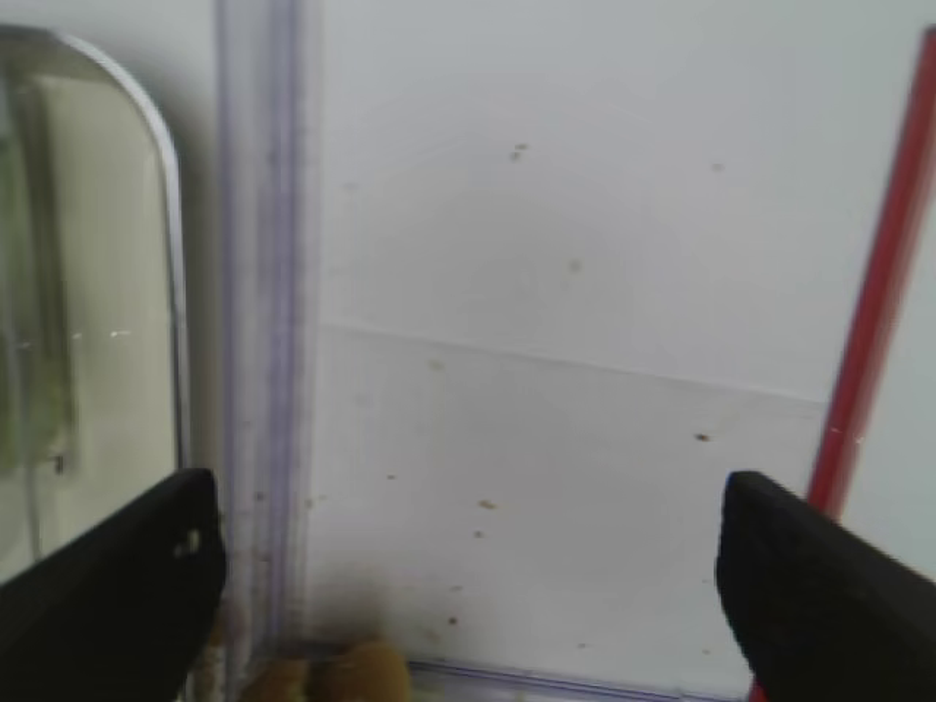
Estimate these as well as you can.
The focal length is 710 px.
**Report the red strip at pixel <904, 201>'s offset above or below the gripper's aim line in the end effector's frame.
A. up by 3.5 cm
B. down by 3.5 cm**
A.

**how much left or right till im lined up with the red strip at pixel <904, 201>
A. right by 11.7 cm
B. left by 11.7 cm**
A.

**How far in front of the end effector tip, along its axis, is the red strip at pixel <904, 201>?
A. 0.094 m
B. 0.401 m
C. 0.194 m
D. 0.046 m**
A.

